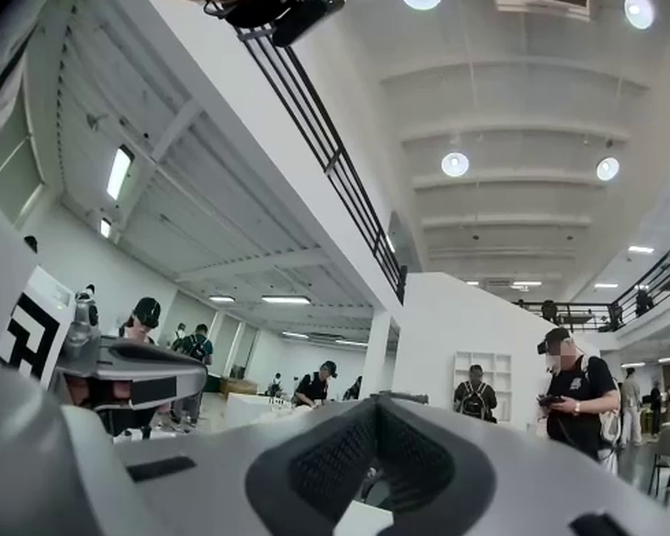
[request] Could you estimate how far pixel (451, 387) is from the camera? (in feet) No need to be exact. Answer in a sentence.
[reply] From the viewpoint of this photo, pixel (451, 387) is 9 ft away.
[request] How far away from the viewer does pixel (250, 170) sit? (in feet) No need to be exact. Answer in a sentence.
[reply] Looking through the camera, pixel (250, 170) is about 7 ft away.
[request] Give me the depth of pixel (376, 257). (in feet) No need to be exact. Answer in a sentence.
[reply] From the lens, pixel (376, 257) is about 12 ft away.
